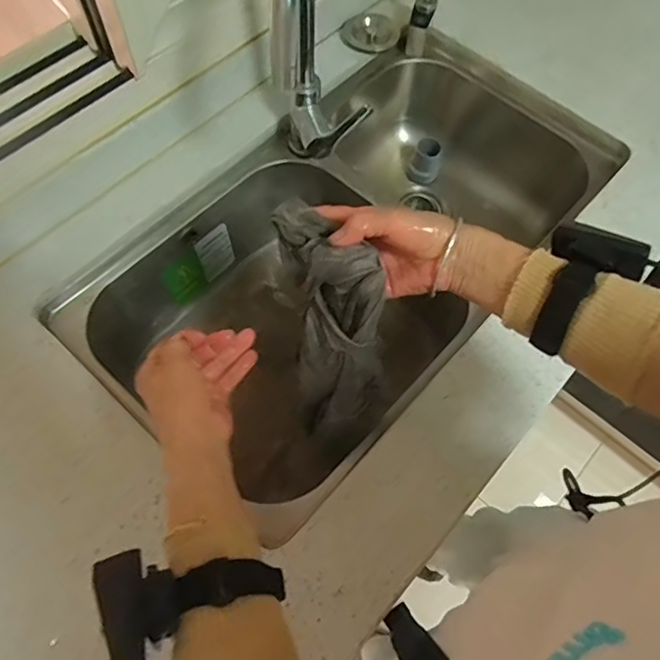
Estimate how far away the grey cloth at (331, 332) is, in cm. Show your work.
Edges: (297, 198), (339, 429)
Physical size ≈ 22.8 cm
Size in pixels = √((339 − 297)² + (429 − 198)²) = 235 px
Focal length ≈ 560 px
Depth = focal length × physical size ÷ size in pixels = 560 × 22.8 ÷ 235 = 54.3 cm
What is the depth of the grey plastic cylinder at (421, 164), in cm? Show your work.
Edges: (437, 140), (415, 183)
Physical size ≈ 8.3 cm
Size in pixels = √((437 − 415)² + (183 − 140)²) = 48 px
Depth = focal length × physical size ÷ size in pixels = 560 × 8.3 ÷ 48 = 96.8 cm
